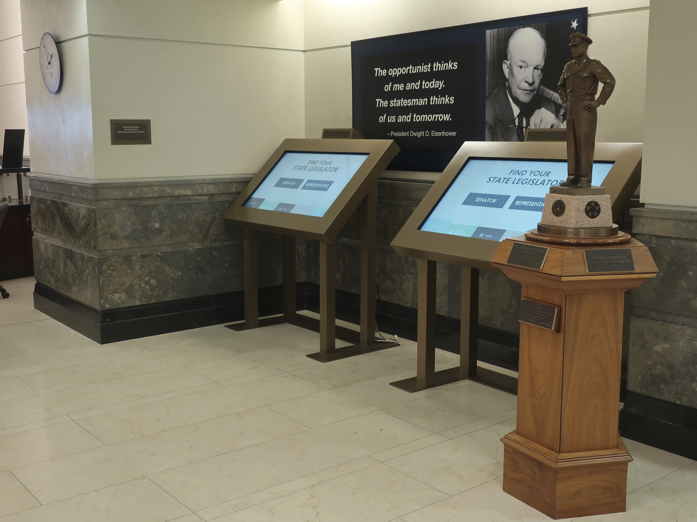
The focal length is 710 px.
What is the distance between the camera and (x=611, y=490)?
277 centimetres

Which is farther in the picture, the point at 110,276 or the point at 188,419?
the point at 110,276

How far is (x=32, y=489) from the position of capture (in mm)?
3027

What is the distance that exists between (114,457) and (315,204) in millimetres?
2218

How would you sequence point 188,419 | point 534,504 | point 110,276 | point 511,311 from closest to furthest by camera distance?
point 534,504
point 188,419
point 511,311
point 110,276

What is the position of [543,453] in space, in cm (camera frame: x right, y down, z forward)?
(77, 76, 279)

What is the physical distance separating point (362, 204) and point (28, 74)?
321 cm

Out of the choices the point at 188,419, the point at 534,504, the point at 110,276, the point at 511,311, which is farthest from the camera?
the point at 110,276

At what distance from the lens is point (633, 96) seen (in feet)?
12.5

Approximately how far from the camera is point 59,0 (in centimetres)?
532

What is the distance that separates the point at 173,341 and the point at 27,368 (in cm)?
103

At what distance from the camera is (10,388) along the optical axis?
4312 mm

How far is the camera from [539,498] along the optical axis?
2794 millimetres

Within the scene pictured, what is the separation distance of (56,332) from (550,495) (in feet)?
13.7

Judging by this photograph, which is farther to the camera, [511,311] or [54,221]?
[54,221]

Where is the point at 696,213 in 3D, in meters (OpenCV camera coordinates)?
(1.51, -0.21, 3.05)

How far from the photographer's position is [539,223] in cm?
283

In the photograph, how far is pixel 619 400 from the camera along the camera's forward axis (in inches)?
115

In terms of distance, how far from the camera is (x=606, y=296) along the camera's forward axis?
8.93ft

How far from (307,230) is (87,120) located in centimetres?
188

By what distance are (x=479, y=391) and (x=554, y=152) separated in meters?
1.45

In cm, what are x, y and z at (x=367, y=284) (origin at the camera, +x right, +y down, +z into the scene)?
(13, 17, 490)

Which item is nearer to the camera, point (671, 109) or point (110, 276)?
point (671, 109)
